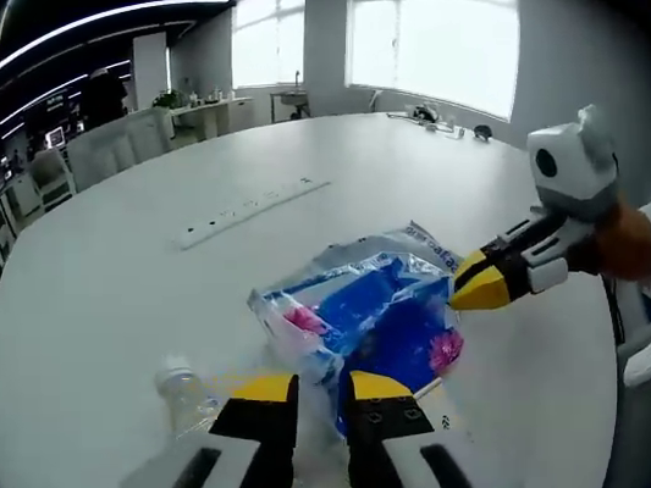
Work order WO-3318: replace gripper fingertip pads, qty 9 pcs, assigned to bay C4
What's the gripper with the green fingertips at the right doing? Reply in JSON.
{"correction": "the fingertips are yellow, not green", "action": "at the edge of the blue plastic package, seemingly holding it"}
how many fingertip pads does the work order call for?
It calls for 9 pcs.
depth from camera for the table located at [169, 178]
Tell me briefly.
512 millimetres or so.
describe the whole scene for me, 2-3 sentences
A wrist or gripper camera looks across a big white table in a bright room with windows at the back. Yellow-tipped grippers are around a crinkly blue plastic package with pink flower-like prints, and a clear bottle is close by. A long white strip, probably a power strip, lies further back, with chairs and counters off to the left.
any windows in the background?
Yes, bright ones along the back.
